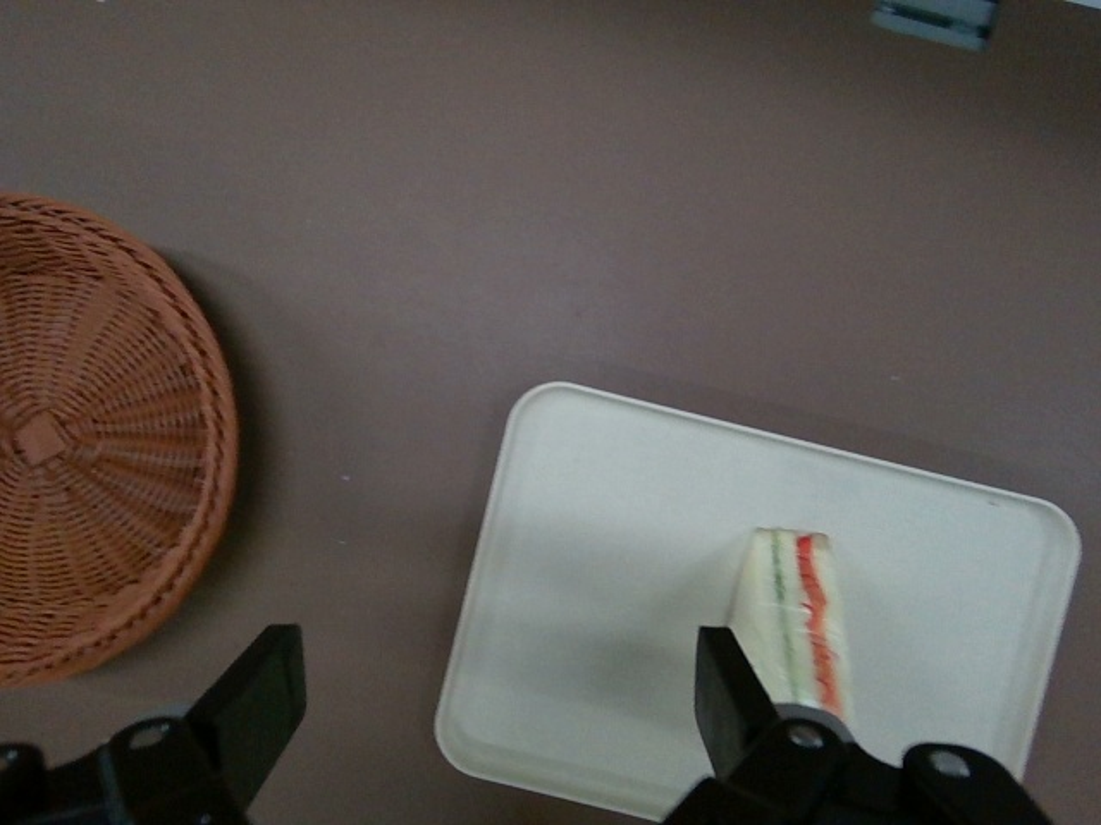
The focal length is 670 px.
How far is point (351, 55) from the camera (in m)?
0.439
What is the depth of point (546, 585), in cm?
43.8
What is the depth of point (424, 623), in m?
0.442
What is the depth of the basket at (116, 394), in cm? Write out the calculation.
Physical size ≈ 24.9 cm
Edges: (118, 229), (118, 653)
Size in pixels = 653 − 229 = 424 px
Distance from the camera = focal length × physical size ÷ size in pixels = 670 × 24.9 ÷ 424 = 39.3 cm
